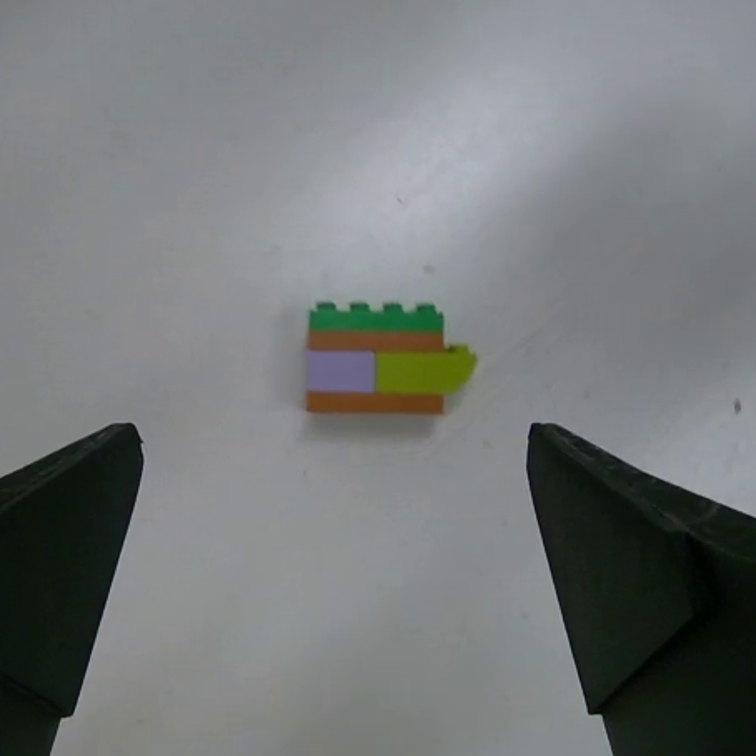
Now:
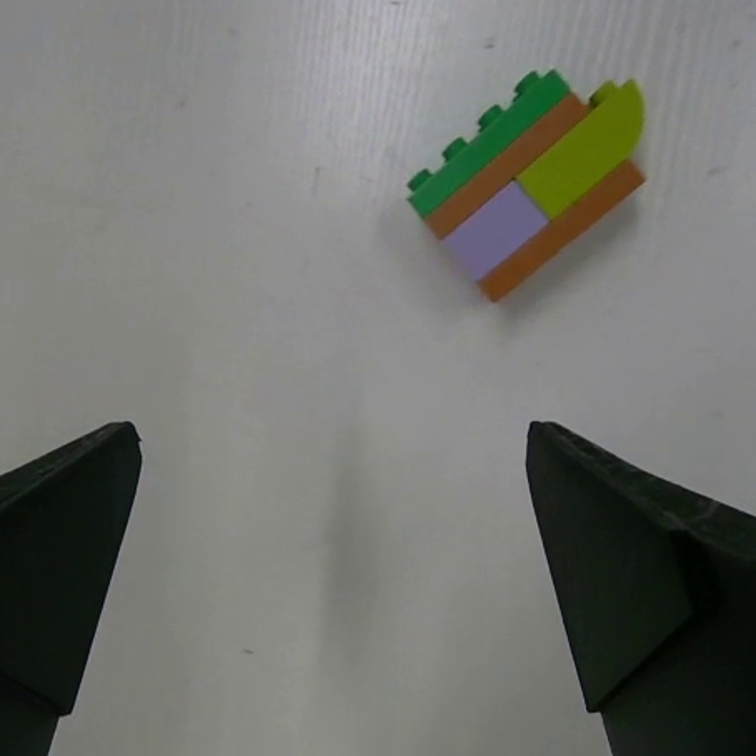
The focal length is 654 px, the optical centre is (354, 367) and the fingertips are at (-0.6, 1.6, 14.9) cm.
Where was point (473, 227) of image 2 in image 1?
[331, 358]
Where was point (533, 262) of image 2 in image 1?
[349, 406]
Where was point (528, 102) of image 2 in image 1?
[416, 318]
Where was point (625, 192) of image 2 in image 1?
[428, 411]
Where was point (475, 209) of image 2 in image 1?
[340, 349]
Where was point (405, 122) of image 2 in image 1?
[347, 266]
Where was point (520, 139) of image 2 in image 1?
[395, 333]
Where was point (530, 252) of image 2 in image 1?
[351, 399]
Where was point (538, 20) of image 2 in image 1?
[462, 281]
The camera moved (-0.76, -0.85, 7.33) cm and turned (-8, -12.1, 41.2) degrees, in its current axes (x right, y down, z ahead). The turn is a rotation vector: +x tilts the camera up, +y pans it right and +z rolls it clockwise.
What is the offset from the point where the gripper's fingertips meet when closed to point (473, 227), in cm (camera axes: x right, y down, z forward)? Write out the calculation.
Match in image 1: (331, 358)
Lens distortion: small
With the camera's turn undone = (331, 358) rotated by (8, 12.1, -41.2) degrees = (427, 242)
Shift in x = 427 - 473 = -46 px
Pixels from centre = 427 - 354 = 73 px
Depth = (focal length * move right - pixels from centre * move ahead) / shift = (654 * (-0.76) - 73 * 7.33) / (-46) = (-497.04 - 535.09) / (-46) = -1032.13 / (-46) = 22.4 cm
Right of the camera = (x - centre x) * depth / focal length = (473 - 354) * 22.4 / 654 = 4.1 cm
Down from the camera = (y - centre y) * depth / focal length = (227 - 367) * 22.4 / 654 = -4.8 cm
Offset = (right, down, depth) - fingertips = (4.1, -4.8, 22.4) - (-0.6, 1.6, 14.9) = (4.7, -6.4, 7.5) cm
Between the fingers? no
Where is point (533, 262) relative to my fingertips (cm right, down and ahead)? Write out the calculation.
Match in image 1: (349, 406)
Lens distortion: small
With the camera's turn undone = (349, 406) rotated by (8, 12.1, -41.2) degrees = (473, 267)
Shift in x = 473 - 533 = -60 px
Pixels from centre = 473 - 354 = 119 px
Depth = (focal length * move right - pixels from centre * move ahead) / shift = (654 * (-0.76) - 119 * 7.33) / (-60) = (-497.04 - 872.27) / (-60) = -1369.31 / (-60) = 22.8 cm
Right of the camera = (x - centre x) * depth / focal length = (533 - 354) * 22.8 / 654 = 6.2 cm
Down from the camera = (y - centre y) * depth / focal length = (262 - 367) * 22.8 / 654 = -3.7 cm
Offset = (right, down, depth) - fingertips = (6.2, -3.7, 22.8) - (-0.6, 1.6, 14.9) = (6.8, -5.3, 7.9) cm
Between the fingers? no
